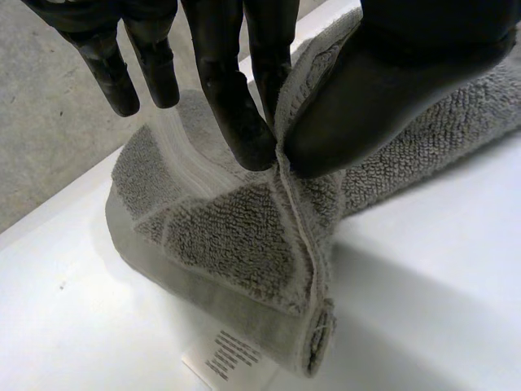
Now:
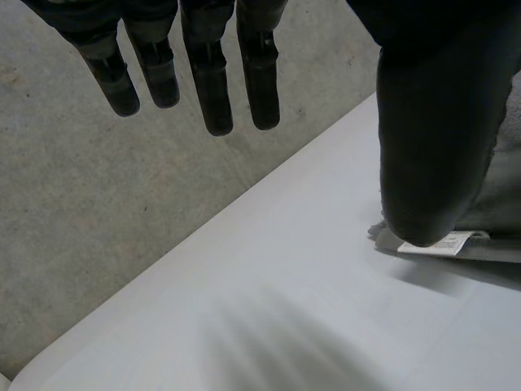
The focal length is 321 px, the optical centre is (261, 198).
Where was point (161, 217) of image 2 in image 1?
[83, 125]
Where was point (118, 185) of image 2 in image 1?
[21, 80]
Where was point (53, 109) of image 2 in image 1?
out of view
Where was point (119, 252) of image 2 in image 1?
[31, 163]
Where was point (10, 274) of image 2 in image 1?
out of view
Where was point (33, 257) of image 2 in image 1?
out of view
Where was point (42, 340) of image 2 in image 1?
out of view
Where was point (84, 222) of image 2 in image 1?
out of view
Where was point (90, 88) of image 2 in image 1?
out of view
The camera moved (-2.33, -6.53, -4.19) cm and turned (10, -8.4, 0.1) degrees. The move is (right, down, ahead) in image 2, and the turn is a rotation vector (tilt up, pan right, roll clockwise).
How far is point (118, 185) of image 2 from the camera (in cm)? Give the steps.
Same point in image 1: (21, 80)
Lens distortion: small
Without the rotation = (21, 80) rotated by (-10, 8.4, -0.1) degrees = (96, 148)
Disparity in y = 148 - 185 = -37 px
Pixels from centre = 148 - 198 = -50 px
Depth = (focal length · move down - pixels from centre · move ahead) / disparity = (321 · (-6.53) - (-50) · (-4.19)) / (-37) = (-2096.13 - 209.5) / (-37) = -2305.63 / (-37) = 62.3 cm
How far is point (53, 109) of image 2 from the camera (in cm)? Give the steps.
Same point in image 1: out of view, so can't triangulate
Depth by eye ≈ 55.7 cm
